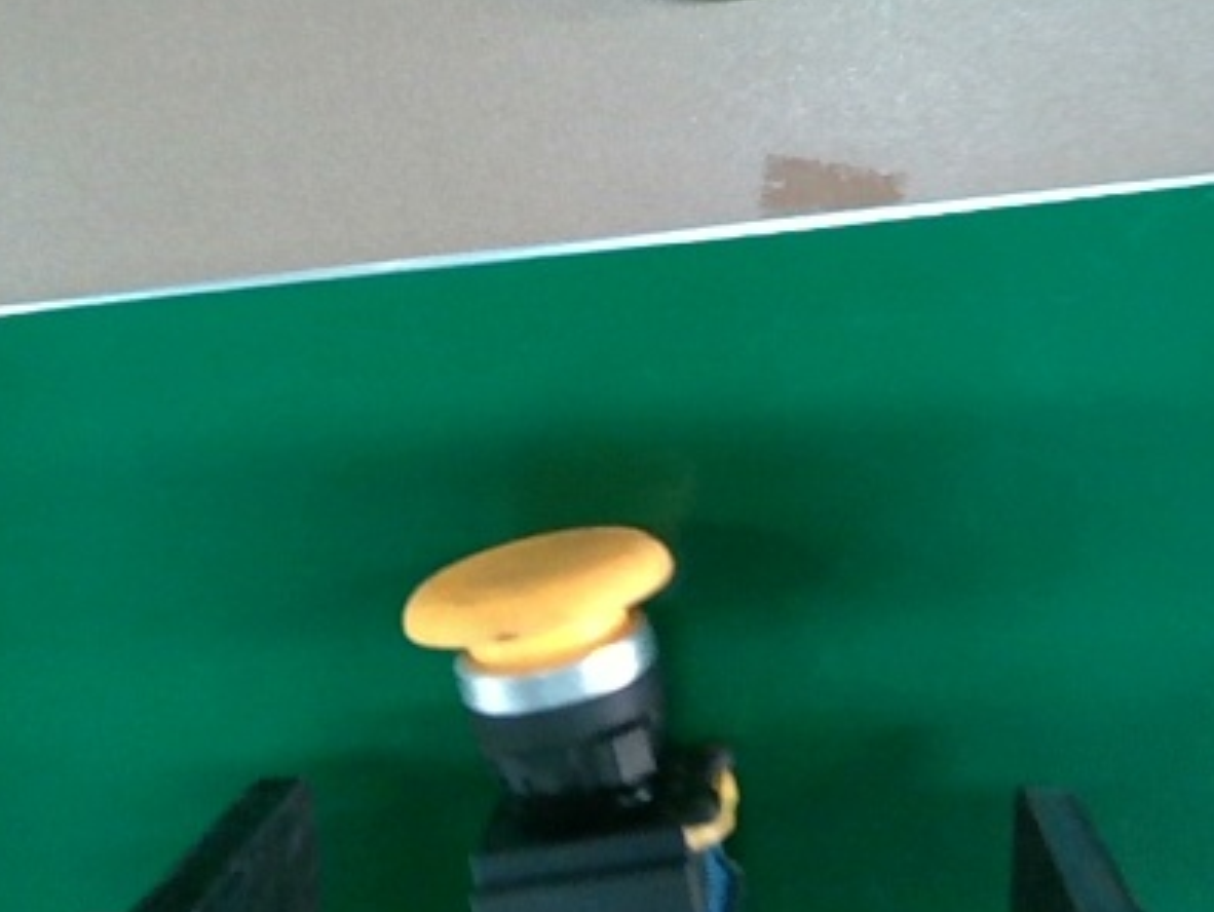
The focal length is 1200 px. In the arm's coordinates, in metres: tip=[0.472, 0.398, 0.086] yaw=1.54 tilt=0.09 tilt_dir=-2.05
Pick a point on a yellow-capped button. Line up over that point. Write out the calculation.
Yellow-capped button: pixel (583, 858)
Where the gripper would land: (675, 816)
Offset right in the image ~ -0.012 m
Offset up in the image ~ -0.005 m
Image right, in the arm's axes = (cos(yaw), sin(yaw)) = (cos(1.54), sin(1.54)) = (0.031, 1.000)
Image up, in the arm's axes = (-sin(yaw), cos(yaw)) = (-1.000, 0.031)
Move = offset right * image right + offset up * image up = -0.012 * (0.031, 1.000) + (-0.005) * (-1.000, 0.031) = (0.005, -0.012) m
New position = tip + move = (0.472, 0.398) + (0.005, -0.012) = (0.477, 0.386) m
Distance to move = sqrt(0.005**2 + (-0.012)**2) = 0.013 m
Lined up already (within 0.02 m)? 0.013 < 0.02, so yes
